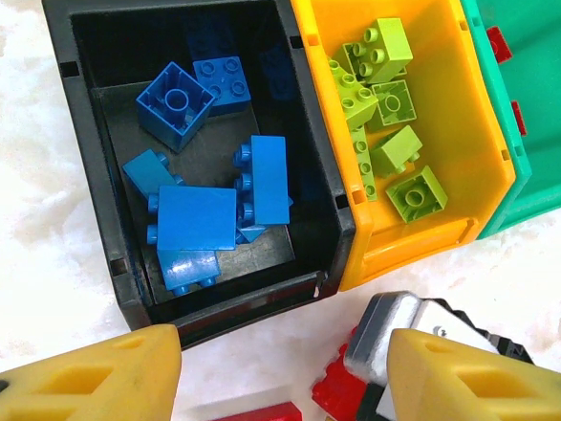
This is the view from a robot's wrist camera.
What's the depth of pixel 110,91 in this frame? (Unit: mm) 241 millimetres
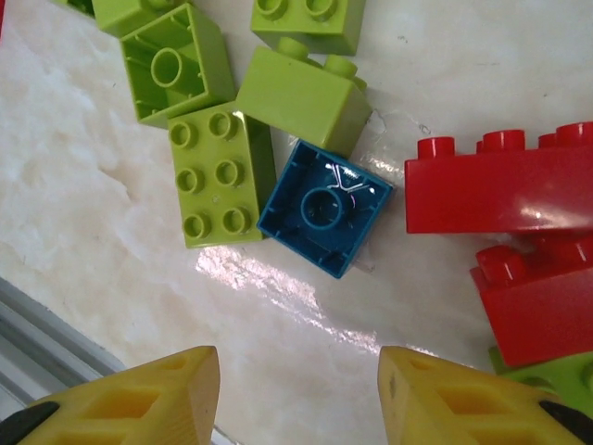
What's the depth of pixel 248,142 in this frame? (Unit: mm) 122 millimetres
